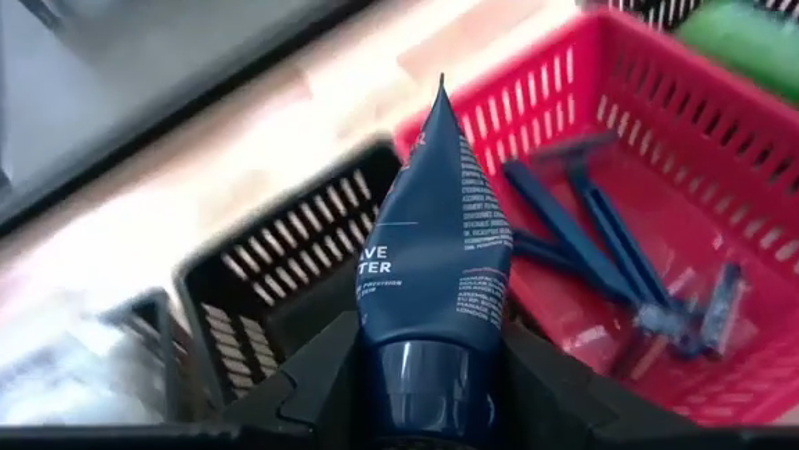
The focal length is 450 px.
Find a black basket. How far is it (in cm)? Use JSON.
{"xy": [267, 282], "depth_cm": 22.0}
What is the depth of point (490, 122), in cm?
20.4
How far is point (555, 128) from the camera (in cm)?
22.3
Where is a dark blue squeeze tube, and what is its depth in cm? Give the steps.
Pixel: (433, 265)
Opposite edges: (362, 253), (508, 269)
Apparent span = sqrt((508 - 362)^2 + (269 - 253)^2) = 147 px
True span ≈ 3.5 cm
Depth = focal length * true span / apparent span = 450 * 3.5 / 147 = 10.7 cm
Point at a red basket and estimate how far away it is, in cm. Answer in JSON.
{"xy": [706, 174], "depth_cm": 19.1}
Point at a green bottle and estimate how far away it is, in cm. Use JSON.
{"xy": [759, 43], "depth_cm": 20.2}
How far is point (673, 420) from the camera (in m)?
0.061
